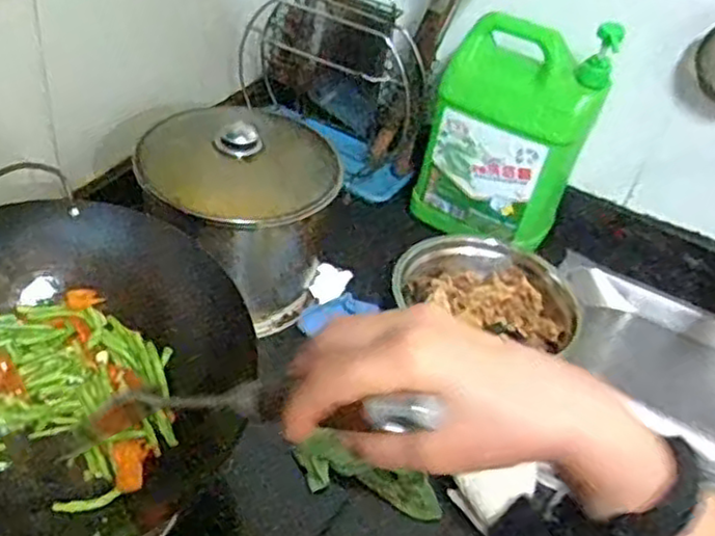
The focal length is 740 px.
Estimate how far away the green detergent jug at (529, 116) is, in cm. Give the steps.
Opposite edges: (539, 23), (483, 236)
Actual size: about 27.9 cm
Size in the image = sqrt((539 - 483)^2 + (236 - 23)^2) = 220 px
Depth = focal length * actual size / size in the image = 740 * 27.9 / 220 = 93.8 cm
